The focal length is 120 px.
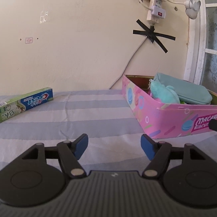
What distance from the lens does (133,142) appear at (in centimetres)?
21.2

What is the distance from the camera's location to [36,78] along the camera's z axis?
393mm

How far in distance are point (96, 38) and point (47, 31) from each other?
0.575 feet

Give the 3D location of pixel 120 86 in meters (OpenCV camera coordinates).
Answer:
(0.047, -0.087, 0.495)

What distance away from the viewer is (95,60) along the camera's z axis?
427 mm

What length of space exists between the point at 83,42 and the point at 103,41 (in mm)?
70

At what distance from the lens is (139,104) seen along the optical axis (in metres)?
0.262

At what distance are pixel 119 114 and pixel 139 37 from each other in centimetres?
33.1

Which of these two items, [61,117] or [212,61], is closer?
[61,117]

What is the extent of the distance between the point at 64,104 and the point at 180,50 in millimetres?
567

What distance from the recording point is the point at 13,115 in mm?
259

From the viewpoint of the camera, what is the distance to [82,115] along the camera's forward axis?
293mm

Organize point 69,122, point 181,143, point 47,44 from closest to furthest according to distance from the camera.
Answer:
1. point 181,143
2. point 69,122
3. point 47,44

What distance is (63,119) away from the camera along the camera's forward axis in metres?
0.271

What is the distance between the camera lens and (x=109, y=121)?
27.4 cm

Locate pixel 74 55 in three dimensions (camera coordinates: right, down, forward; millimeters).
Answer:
(-119, -185, 399)

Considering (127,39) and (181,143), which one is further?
(127,39)

